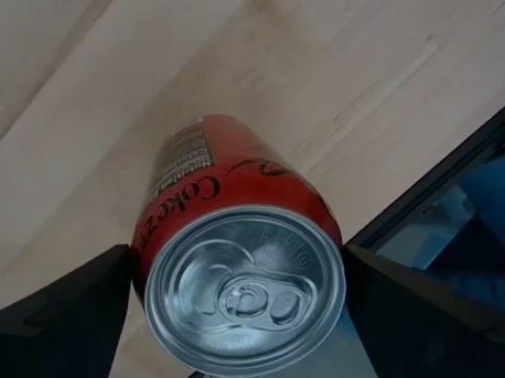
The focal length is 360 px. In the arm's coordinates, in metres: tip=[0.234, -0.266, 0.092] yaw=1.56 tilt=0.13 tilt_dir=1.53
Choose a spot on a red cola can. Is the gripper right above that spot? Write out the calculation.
Red cola can: pixel (236, 270)
Where the gripper would land: (243, 264)
Offset right in the picture: about -0.005 m
Offset up in the picture: about 0.006 m
Picture right, in the arm's axes = (cos(yaw), sin(yaw)) = (cos(1.56), sin(1.56)) = (0.011, 1.000)
Picture up, in the arm's axes = (-sin(yaw), cos(yaw)) = (-1.000, 0.011)
Move = offset right * picture right + offset up * picture up = -0.005 * (0.011, 1.000) + 0.006 * (-1.000, 0.011) = (-0.006, -0.005) m
Goal = tip + move = (0.234, -0.266) + (-0.006, -0.005) = (0.228, -0.271) m
Length of the move = sqrt((-0.006)^2 + (-0.005)^2) = 0.008 m
Lined up (within 0.02 m)? 0.008 < 0.02, so yes
